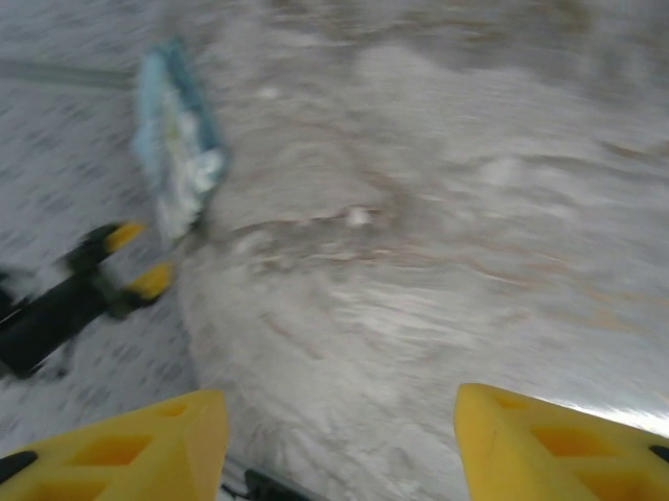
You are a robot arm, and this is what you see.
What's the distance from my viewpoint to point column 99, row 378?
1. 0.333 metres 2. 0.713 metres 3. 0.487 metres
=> 2.
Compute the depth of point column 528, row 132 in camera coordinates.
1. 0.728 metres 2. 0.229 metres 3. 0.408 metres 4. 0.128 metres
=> 2.
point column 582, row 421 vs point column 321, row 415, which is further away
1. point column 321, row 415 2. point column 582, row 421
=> 1.
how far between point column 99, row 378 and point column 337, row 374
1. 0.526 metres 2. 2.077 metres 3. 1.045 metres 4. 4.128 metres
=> 1.
